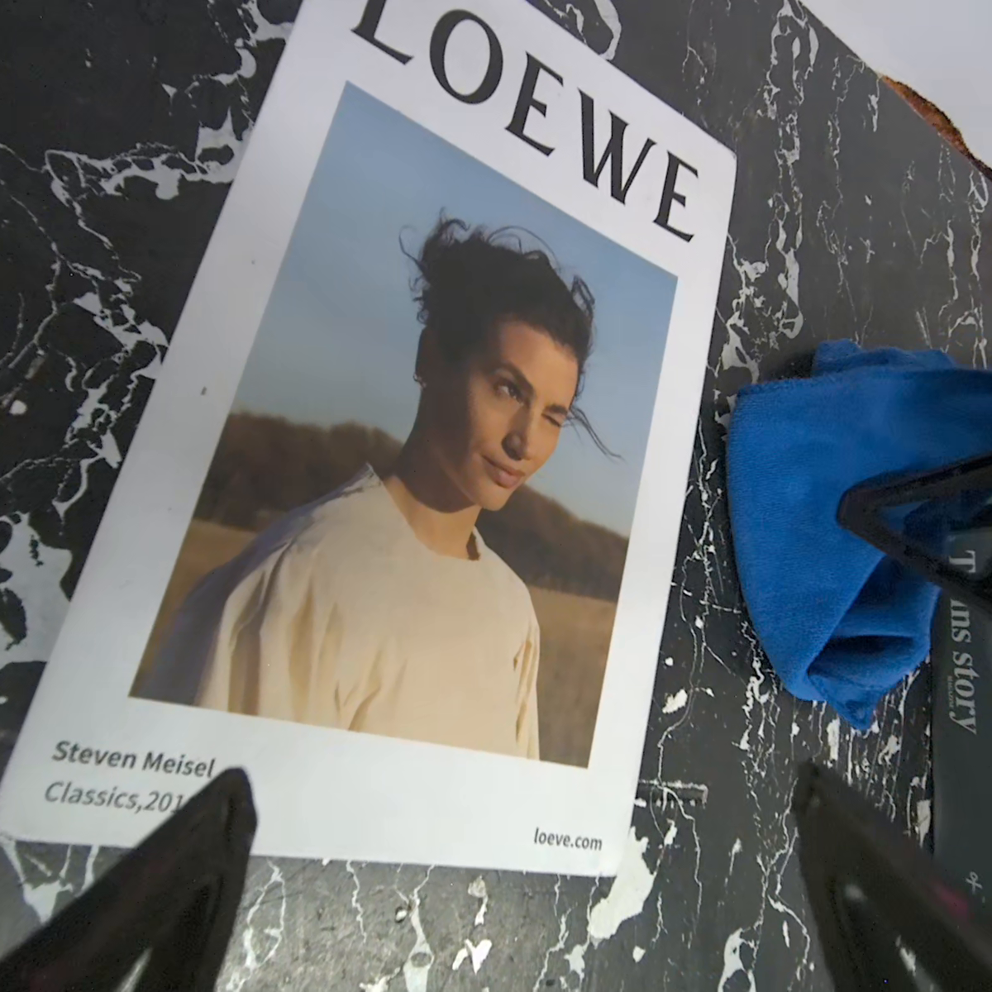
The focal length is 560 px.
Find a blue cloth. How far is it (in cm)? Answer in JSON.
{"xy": [889, 411], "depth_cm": 24.8}
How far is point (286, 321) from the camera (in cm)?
19.0
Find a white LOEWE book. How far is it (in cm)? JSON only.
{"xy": [366, 614], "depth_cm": 19.4}
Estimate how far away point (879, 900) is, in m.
0.077
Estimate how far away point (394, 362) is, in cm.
20.4
